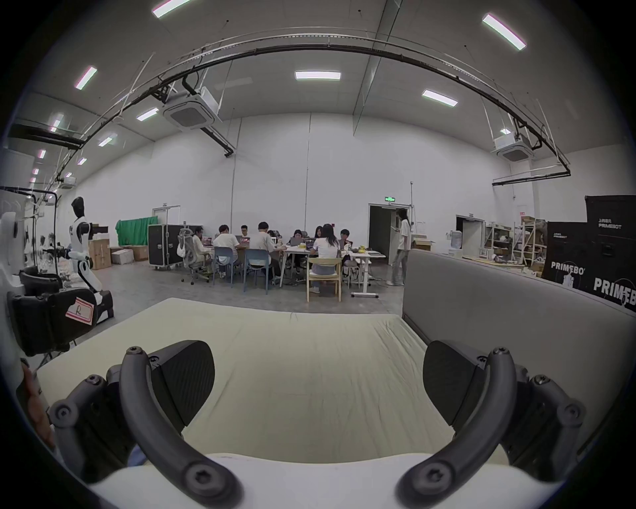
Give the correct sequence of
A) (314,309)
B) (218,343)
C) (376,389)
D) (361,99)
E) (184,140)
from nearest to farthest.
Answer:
(376,389) → (218,343) → (314,309) → (361,99) → (184,140)

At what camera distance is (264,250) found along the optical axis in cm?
316.8

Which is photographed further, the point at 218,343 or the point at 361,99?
the point at 361,99

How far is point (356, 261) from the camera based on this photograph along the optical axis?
12.606ft

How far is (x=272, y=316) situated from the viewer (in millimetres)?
1263

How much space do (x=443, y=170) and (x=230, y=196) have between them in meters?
8.017

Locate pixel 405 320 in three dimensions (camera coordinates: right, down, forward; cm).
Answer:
(63.2, 47.4, 121.4)

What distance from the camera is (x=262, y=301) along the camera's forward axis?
9.416ft

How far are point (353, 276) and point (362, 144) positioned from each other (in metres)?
4.632

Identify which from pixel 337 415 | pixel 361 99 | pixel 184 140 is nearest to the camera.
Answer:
pixel 337 415

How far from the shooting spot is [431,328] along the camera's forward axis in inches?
34.12

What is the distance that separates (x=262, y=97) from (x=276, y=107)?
775 millimetres

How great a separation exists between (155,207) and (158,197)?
453mm

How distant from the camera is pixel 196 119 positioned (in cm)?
253.7

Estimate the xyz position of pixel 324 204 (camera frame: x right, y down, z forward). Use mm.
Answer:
(216, -1653, 6005)

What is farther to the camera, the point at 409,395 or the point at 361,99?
the point at 361,99

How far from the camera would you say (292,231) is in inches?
239.68

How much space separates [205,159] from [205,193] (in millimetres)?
1376

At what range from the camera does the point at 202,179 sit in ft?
19.251

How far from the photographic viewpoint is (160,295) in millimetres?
2518

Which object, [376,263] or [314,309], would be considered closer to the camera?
[314,309]

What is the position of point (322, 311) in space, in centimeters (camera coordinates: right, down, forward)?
(6.1, 80.3, 258.5)

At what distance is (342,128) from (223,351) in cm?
710.3
